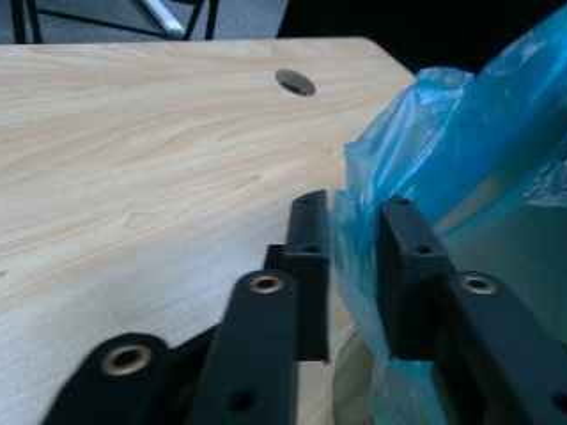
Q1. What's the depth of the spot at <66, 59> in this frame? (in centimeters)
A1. Approximately 33 centimeters

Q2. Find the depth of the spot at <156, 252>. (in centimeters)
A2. Approximately 24 centimeters

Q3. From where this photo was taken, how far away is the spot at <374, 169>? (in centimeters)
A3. Approximately 10 centimeters

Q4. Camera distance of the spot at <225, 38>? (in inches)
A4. Approximately 68 inches

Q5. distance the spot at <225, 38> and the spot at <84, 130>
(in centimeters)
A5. Approximately 161 centimeters

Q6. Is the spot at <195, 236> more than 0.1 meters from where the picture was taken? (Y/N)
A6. Y

